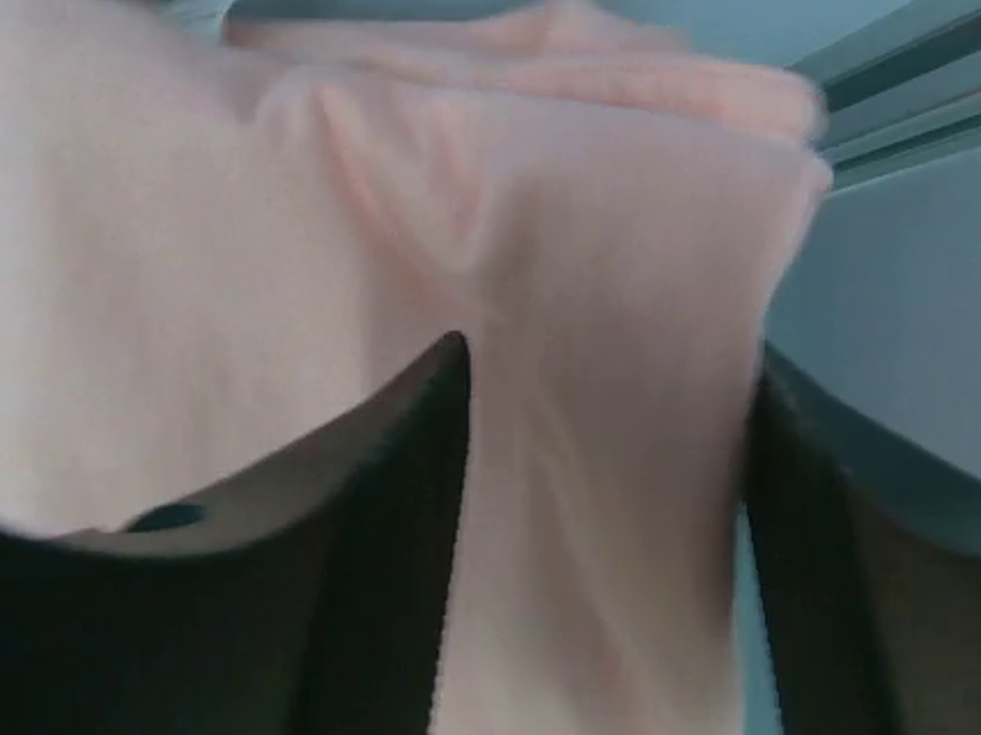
distance from camera to the pink cloth located at [196, 242]: 17.1 centimetres
lateral gap to the pink cloth located at [196, 242]: 7.8 centimetres left
